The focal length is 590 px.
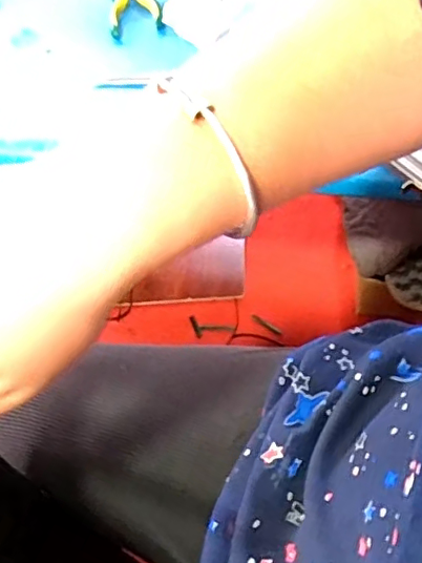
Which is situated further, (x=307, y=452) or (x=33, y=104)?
(x=33, y=104)

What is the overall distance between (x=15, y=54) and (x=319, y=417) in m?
0.633

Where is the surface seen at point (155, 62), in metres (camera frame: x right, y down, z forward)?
(-0.068, -0.271, 0.720)

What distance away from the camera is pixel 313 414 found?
38.3 cm

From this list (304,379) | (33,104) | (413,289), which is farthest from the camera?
(413,289)

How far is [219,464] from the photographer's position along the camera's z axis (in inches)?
15.56

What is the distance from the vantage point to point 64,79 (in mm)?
716

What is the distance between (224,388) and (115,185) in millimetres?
249

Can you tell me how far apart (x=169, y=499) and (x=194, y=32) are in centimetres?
51.1

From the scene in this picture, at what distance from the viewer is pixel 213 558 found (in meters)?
0.384

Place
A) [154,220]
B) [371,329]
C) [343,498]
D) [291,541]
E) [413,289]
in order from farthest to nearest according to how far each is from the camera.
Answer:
[413,289], [371,329], [291,541], [343,498], [154,220]

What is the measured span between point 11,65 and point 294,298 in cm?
60.3

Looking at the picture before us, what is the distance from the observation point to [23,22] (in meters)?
0.793

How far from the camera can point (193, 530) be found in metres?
0.401

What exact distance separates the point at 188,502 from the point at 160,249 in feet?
0.833

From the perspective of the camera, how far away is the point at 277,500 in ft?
1.221

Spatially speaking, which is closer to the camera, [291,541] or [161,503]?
[291,541]

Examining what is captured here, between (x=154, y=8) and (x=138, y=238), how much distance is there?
0.648 meters

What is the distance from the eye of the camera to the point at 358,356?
1.420ft

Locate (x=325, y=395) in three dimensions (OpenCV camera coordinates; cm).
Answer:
(7.8, 7.7, 39.7)

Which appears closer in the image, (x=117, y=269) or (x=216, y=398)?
(x=117, y=269)

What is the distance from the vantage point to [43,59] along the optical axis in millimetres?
736

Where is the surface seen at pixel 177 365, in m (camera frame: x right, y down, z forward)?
(-0.025, 0.063, 0.442)
